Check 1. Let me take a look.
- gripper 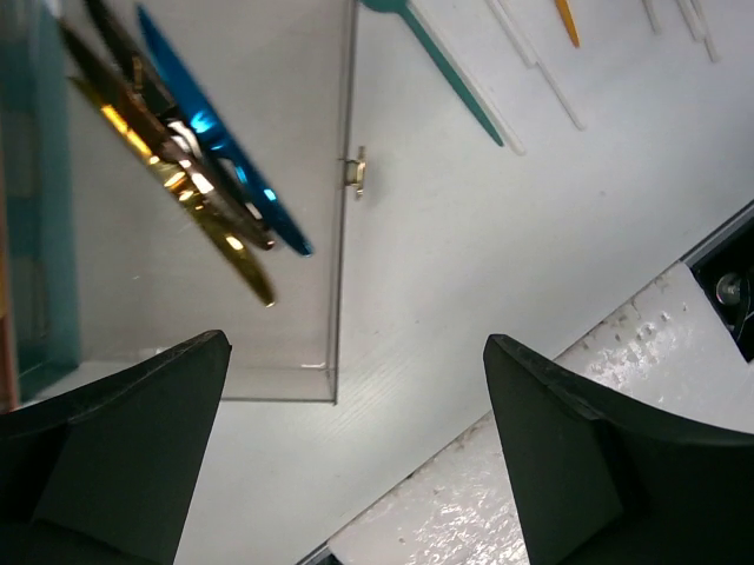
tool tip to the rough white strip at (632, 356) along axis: 135 millimeters
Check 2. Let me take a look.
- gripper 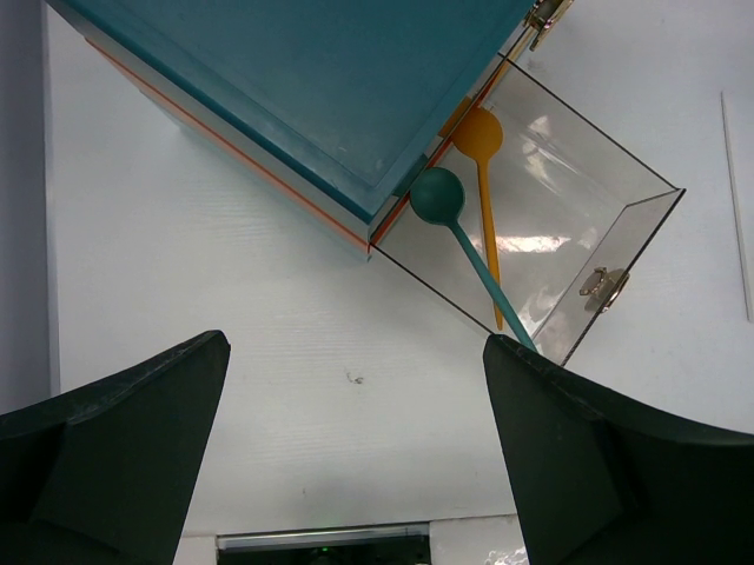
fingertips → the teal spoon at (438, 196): 219 millimeters
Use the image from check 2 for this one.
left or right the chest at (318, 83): left
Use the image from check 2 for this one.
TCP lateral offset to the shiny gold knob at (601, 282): right 172 millimeters
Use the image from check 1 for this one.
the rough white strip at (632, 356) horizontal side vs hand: right
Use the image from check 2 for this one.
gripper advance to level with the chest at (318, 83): 128 millimeters
